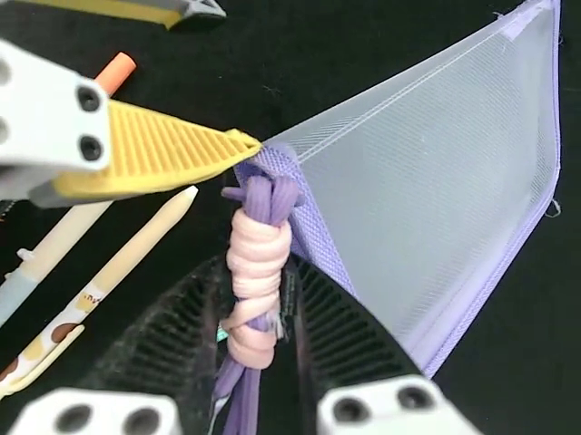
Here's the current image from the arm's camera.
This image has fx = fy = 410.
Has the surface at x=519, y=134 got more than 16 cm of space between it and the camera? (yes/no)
yes
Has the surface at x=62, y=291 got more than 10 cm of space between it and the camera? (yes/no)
yes
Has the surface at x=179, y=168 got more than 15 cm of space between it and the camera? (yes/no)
no
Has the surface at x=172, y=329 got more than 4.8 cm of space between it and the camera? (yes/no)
yes
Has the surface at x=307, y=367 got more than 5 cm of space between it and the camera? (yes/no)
yes
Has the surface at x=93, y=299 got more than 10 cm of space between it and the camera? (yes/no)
yes
